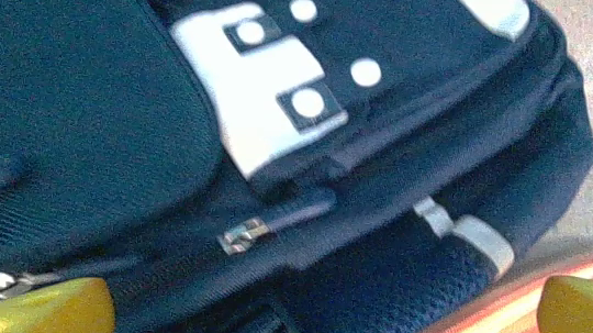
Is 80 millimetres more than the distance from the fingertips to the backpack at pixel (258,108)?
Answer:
Nope.
